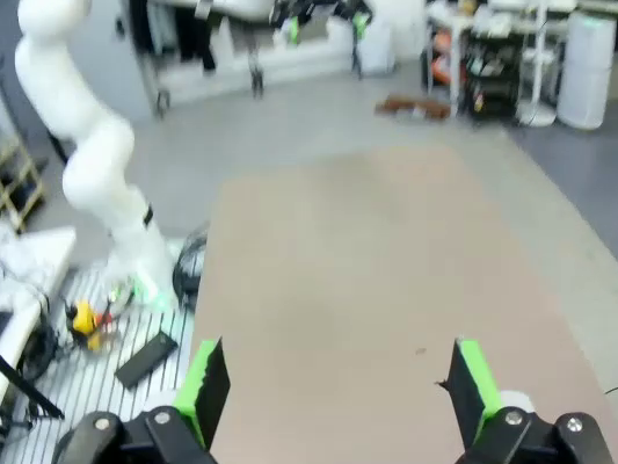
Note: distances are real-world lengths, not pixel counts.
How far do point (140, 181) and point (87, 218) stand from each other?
495mm

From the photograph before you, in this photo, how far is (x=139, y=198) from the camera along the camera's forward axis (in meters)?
0.86

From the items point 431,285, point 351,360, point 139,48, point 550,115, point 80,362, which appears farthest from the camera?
point 139,48

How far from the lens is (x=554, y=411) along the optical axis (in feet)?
1.47

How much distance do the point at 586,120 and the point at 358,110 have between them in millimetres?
1836

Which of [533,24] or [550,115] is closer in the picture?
[533,24]

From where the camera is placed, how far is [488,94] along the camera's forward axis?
9.387 ft

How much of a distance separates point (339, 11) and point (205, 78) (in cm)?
378.5

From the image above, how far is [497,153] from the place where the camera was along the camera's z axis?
2.53 m

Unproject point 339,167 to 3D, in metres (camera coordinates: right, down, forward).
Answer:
(0.072, -0.155, 0.987)

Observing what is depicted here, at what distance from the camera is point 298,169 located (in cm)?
101.0

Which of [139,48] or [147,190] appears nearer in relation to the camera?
[147,190]

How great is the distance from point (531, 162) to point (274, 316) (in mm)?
2375

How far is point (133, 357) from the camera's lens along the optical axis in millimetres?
799

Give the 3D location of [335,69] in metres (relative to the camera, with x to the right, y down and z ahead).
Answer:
(0.275, -1.706, 4.110)

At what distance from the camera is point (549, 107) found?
2907mm

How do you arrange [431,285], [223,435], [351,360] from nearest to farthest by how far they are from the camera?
1. [223,435]
2. [351,360]
3. [431,285]

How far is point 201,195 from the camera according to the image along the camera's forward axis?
2.64 m

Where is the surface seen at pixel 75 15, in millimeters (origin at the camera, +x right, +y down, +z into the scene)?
(-406, -374, 570)

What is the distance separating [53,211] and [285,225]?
2921mm

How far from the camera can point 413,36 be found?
394.2 centimetres

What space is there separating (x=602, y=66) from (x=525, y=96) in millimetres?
802
